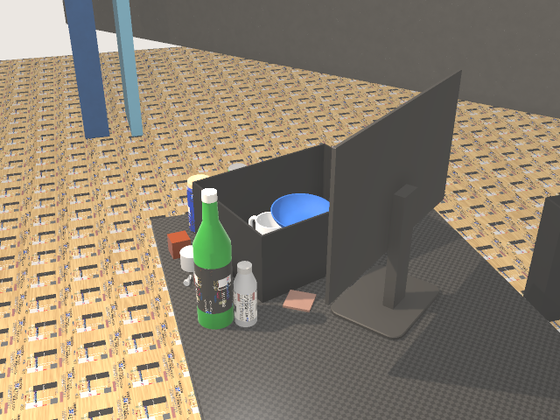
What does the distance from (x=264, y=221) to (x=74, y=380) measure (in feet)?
3.683

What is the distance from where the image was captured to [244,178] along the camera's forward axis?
166.5 centimetres

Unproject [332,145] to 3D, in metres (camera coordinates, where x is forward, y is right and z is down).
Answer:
(4.072, 0.318, -0.393)

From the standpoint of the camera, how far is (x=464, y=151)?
4000 mm

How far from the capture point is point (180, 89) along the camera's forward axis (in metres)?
4.951

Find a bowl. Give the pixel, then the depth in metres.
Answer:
(297, 208), 1.606 metres

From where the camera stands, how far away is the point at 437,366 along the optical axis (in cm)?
128.1

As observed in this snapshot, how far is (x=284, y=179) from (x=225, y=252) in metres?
0.492

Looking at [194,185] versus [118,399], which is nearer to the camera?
[194,185]

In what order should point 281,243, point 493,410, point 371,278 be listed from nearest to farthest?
point 493,410 → point 281,243 → point 371,278

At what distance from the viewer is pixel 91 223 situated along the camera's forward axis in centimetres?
325.0

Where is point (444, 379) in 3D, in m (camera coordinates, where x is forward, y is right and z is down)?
(1.251, 0.308, 0.318)

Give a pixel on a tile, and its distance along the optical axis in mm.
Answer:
[299,300], 1451 mm

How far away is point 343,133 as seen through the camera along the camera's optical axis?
423.9 centimetres

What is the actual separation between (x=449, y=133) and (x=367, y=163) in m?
0.375

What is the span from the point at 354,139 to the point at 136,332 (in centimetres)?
169.8

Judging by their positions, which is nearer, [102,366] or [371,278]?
[371,278]

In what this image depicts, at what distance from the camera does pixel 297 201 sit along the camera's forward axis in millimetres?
1610

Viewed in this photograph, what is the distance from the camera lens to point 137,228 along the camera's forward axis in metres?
3.209
